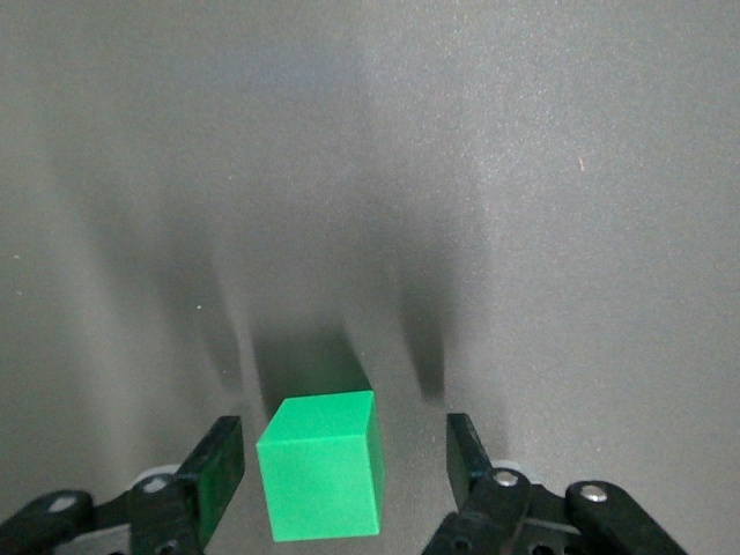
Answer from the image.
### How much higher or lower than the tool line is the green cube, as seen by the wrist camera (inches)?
up: 0.5

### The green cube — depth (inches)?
5.5

